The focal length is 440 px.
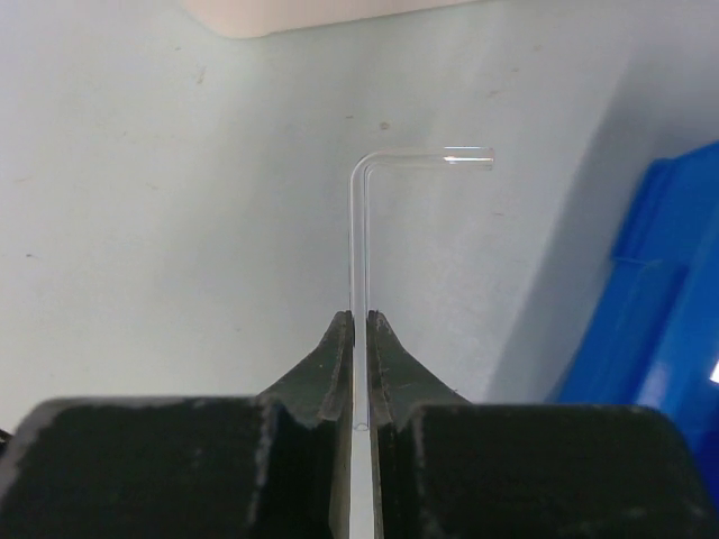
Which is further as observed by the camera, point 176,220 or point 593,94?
point 176,220

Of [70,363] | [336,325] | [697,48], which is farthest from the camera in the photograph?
[70,363]

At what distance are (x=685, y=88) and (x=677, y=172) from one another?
0.059 m

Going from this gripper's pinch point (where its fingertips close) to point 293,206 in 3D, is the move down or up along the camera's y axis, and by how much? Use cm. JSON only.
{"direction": "up", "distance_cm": 5.2}

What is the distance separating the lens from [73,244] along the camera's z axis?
0.249 metres

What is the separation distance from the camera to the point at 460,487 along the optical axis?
0.030 metres

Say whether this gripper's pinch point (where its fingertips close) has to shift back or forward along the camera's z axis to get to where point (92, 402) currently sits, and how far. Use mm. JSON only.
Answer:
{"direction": "back", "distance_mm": 115}

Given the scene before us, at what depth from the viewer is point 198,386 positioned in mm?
244

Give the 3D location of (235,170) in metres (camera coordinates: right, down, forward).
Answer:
(-0.070, -0.055, 0.238)

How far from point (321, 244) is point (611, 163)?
0.500 ft

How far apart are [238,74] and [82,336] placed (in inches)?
6.80

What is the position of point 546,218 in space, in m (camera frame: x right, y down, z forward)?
(0.092, -0.027, 0.222)

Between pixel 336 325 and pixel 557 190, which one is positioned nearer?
pixel 336 325

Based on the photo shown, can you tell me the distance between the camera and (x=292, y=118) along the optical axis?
0.233m

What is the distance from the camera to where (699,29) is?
21.2 centimetres

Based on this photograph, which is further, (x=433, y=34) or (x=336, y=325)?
(x=433, y=34)

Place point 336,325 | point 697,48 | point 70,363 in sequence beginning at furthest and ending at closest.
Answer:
point 70,363, point 697,48, point 336,325

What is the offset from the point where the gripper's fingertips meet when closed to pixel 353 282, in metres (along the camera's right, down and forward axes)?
(-0.005, -0.011, 0.082)

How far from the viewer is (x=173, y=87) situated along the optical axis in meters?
0.240

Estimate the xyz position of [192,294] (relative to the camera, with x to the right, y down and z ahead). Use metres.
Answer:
(-0.095, 0.012, 0.242)

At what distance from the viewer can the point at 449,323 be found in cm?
22.8

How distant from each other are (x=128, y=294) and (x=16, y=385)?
92mm

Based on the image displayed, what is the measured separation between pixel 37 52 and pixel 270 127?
0.473ft

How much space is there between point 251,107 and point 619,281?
205 mm

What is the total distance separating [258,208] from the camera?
0.237m

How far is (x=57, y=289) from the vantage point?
0.251 m

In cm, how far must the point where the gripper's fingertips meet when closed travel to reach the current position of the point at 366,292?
8.2
